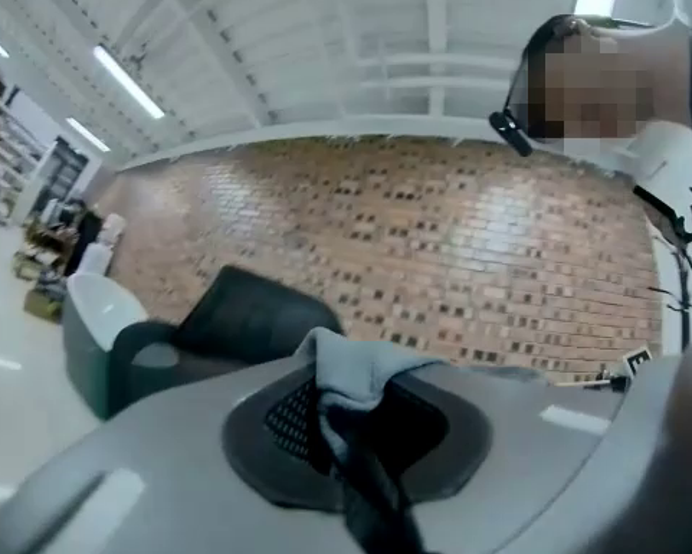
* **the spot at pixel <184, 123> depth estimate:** 226 cm
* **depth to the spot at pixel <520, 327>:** 89 cm
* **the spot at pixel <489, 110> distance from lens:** 126 cm
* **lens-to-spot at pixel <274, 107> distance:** 185 cm
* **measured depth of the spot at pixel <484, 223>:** 106 cm
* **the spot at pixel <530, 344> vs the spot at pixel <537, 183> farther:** the spot at pixel <537, 183>
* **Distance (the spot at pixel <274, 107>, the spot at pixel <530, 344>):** 290 cm
